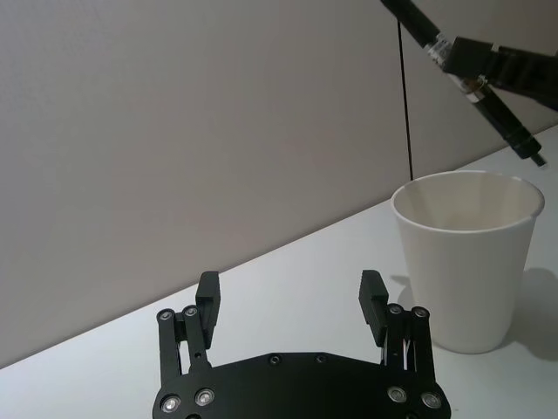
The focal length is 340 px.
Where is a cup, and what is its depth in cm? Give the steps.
Pixel: (466, 253)
Edge pixels: (401, 240), (521, 275)
Span in pixels = sqrt((521 - 401)^2 + (275 - 240)^2) = 125 px
Actual span: about 7.5 cm
Depth = focal length * actual span / span in pixels = 340 * 7.5 / 125 = 20.4 cm
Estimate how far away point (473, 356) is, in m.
0.24
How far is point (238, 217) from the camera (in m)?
0.41
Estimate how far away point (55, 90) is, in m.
0.30
